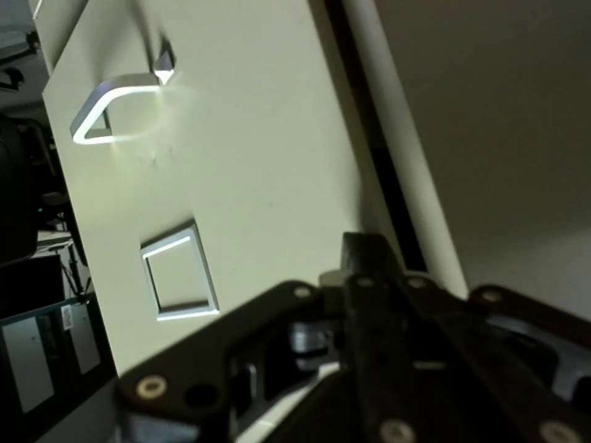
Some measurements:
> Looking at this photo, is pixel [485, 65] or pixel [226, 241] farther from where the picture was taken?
Pixel [226, 241]
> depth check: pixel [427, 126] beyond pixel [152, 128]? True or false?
False
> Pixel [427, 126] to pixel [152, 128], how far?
180 mm
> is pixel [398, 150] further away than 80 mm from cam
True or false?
True
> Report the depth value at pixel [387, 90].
173 mm
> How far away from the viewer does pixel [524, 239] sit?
175 mm
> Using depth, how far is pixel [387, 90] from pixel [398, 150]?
23 mm
